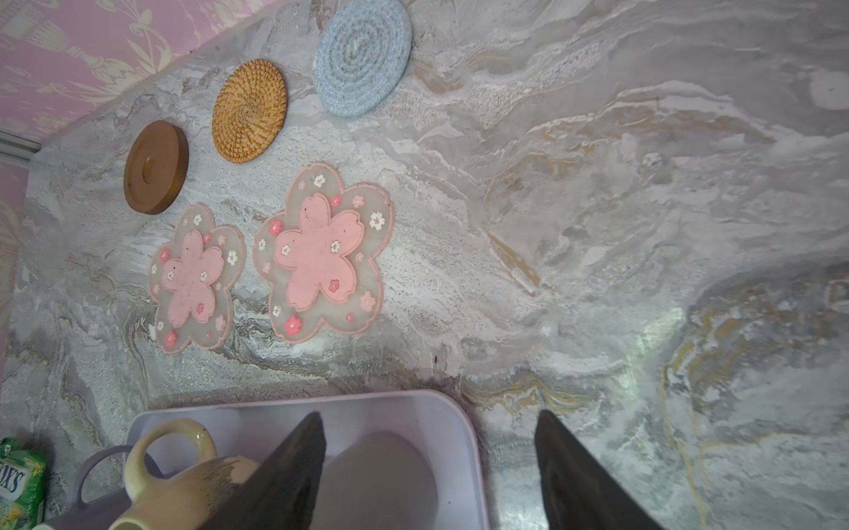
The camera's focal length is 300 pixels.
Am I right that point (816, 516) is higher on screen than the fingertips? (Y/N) N
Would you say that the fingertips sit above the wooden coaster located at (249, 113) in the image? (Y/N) N
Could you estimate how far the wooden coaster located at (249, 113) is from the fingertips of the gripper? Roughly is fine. around 14 inches
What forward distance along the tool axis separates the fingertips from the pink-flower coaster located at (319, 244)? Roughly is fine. around 7 inches
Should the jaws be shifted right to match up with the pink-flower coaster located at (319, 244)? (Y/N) N
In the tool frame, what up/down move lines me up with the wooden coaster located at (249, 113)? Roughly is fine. up by 3 inches
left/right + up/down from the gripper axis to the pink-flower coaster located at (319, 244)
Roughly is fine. left by 4 inches; down by 1 inch
